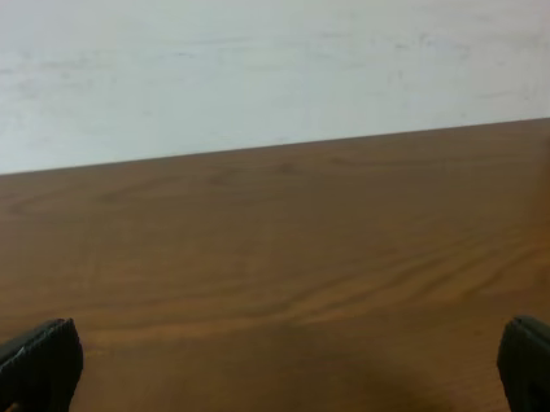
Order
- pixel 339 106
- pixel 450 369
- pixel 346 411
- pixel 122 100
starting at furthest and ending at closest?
pixel 339 106
pixel 122 100
pixel 450 369
pixel 346 411

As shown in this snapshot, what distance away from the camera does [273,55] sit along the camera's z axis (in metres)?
0.567

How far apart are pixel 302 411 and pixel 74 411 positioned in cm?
14.9

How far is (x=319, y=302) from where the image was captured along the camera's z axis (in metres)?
0.351

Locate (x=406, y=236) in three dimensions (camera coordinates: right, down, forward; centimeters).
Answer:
(13.3, 3.1, 42.5)

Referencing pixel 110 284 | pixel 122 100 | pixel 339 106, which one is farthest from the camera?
pixel 339 106

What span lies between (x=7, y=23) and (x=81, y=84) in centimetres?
10.1

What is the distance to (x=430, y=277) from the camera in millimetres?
369

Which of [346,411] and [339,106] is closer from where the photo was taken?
[346,411]

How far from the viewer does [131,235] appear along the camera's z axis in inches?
17.69

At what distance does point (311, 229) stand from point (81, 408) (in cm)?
25.7

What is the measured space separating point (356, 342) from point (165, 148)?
0.406 meters

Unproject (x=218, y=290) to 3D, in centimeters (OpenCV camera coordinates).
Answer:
(-4.9, 7.4, 37.0)

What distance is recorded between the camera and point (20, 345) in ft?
0.259

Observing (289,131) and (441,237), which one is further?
(289,131)

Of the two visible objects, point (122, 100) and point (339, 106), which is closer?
point (122, 100)

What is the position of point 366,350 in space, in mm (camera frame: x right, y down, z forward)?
(67, 105, 307)

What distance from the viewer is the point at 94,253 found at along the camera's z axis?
1.395ft

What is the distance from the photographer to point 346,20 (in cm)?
56.2

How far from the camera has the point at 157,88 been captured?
560 mm

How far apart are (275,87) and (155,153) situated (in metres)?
0.196

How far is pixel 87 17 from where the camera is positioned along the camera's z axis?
50.3cm

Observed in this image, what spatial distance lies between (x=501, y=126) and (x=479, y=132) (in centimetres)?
5.0
